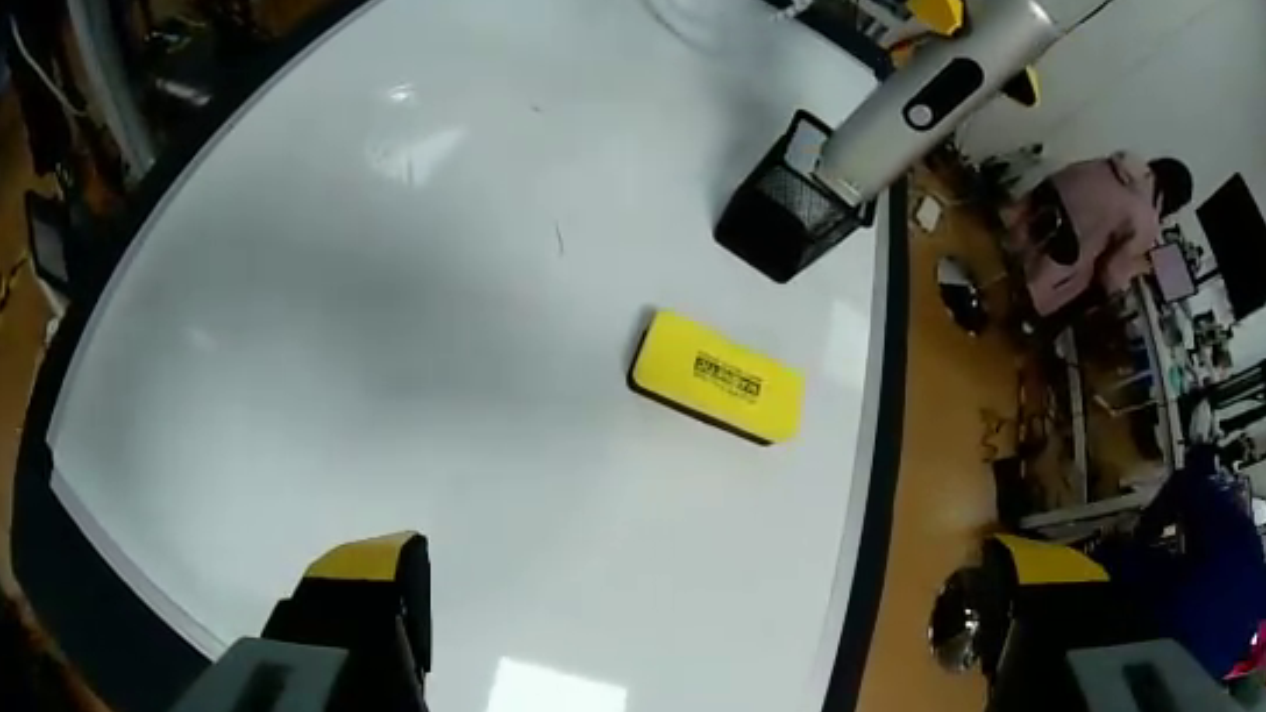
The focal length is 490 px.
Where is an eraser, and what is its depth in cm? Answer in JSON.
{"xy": [717, 378], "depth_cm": 29.8}
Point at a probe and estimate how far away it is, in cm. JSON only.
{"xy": [950, 89], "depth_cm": 22.4}
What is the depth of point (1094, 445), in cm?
194.4
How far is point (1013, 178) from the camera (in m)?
2.48
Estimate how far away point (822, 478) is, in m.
0.33
